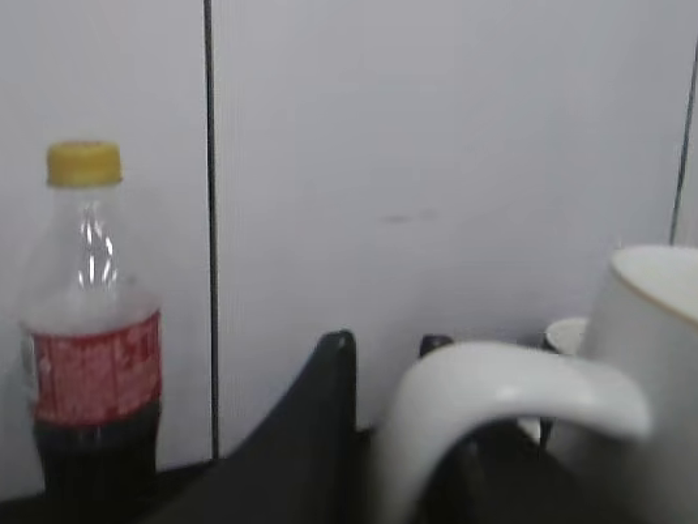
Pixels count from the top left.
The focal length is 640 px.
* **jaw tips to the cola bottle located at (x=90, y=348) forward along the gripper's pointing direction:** 0.181 metres
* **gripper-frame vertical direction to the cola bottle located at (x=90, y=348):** down
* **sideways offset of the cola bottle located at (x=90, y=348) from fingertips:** 0.146 metres to the left
